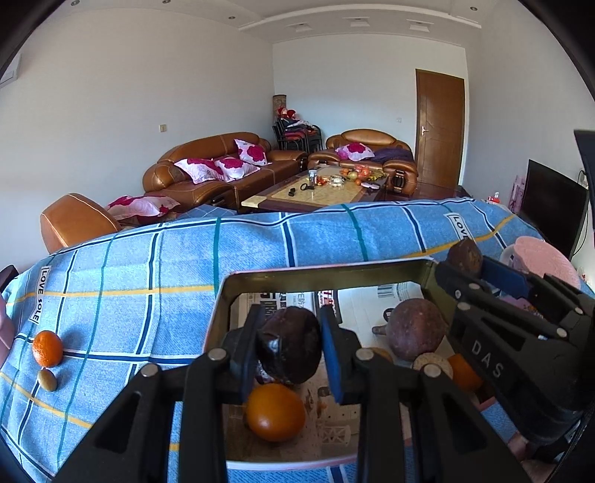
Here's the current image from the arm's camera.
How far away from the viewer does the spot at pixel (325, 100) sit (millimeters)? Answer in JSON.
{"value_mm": 3399}
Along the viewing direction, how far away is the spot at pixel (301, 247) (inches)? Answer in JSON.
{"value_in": 9.4}
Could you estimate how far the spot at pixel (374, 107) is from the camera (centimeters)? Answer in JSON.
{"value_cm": 314.4}
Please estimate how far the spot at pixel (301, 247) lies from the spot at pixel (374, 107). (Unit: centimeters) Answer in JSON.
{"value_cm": 411.8}
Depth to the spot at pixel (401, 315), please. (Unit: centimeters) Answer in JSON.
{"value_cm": 14.8}
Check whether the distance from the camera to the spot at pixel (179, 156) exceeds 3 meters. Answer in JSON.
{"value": false}
